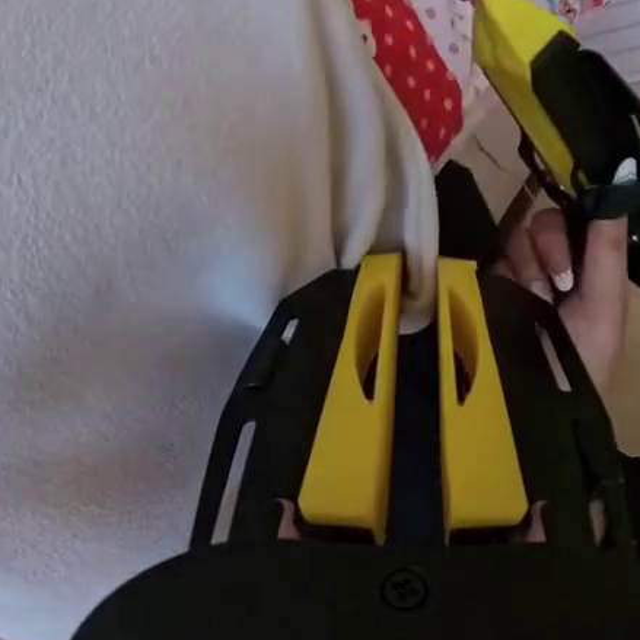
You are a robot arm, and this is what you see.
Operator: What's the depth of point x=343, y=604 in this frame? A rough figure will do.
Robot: 49 millimeters.
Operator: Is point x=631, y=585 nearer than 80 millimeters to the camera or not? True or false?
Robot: true
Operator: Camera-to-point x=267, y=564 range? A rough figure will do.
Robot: Close to 55 millimeters.
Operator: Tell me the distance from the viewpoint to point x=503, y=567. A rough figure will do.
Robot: It's roughly 48 millimeters from the lens.
